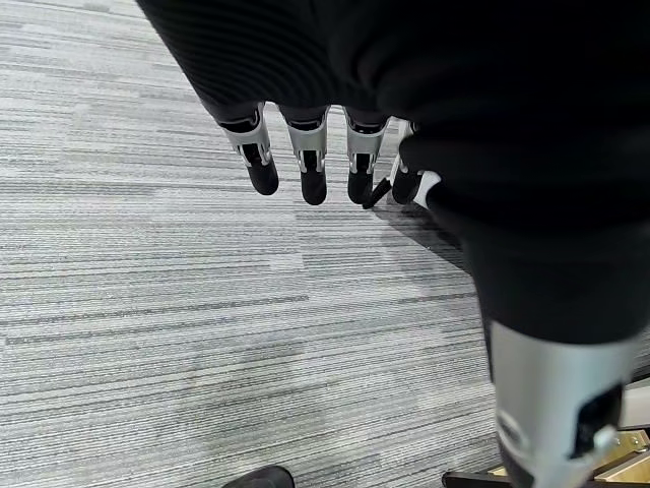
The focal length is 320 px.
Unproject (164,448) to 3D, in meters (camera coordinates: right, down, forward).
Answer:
(-0.237, 0.263, 0.446)

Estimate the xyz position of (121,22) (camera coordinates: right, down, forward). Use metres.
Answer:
(-0.595, -0.674, 0.887)

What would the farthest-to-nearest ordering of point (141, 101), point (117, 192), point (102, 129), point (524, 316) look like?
point (141, 101)
point (102, 129)
point (117, 192)
point (524, 316)

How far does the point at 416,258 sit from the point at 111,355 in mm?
629

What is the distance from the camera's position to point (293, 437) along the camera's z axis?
0.500 m

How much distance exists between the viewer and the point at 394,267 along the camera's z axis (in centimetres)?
73.4

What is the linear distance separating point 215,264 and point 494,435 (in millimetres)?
619

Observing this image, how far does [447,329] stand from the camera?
0.688 meters

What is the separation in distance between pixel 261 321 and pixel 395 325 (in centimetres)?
27.4

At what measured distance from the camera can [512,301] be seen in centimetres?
6.2

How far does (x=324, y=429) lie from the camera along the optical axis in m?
0.520

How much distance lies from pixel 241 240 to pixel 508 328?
633 millimetres

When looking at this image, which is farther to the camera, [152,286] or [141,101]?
[141,101]

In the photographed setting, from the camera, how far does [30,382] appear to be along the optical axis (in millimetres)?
440

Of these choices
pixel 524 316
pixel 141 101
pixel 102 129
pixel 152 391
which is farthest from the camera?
pixel 141 101

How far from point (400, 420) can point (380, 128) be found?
21.61 inches

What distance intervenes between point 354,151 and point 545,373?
12.9cm

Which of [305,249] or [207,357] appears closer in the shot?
[207,357]

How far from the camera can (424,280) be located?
0.739 metres

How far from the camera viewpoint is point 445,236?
2.728ft

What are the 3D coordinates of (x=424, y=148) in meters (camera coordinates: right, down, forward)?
(0.018, -0.022, 0.063)

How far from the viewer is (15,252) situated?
521mm

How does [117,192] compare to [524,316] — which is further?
[117,192]
